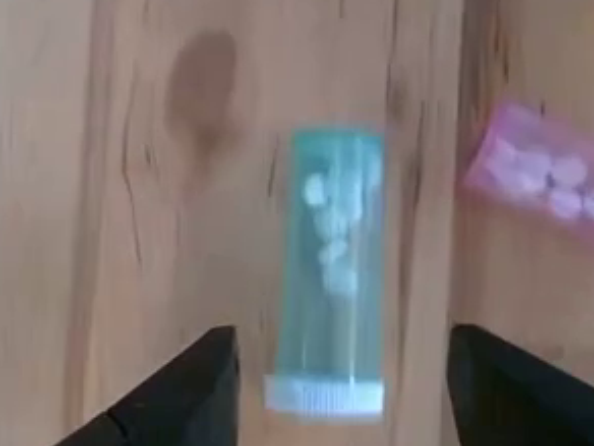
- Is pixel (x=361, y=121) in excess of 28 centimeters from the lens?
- No
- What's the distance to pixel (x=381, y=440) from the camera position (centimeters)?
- 15.9 centimeters, roughly.
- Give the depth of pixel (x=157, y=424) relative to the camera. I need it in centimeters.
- The camera is 7.0 centimeters from pixel (x=157, y=424).
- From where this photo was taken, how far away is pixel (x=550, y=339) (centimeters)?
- About 16.2 centimeters from the camera.
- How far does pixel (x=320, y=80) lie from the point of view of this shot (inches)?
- The camera is 6.7 inches from pixel (x=320, y=80).
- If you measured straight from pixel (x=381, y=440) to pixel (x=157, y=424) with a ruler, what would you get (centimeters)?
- 10.1 centimeters
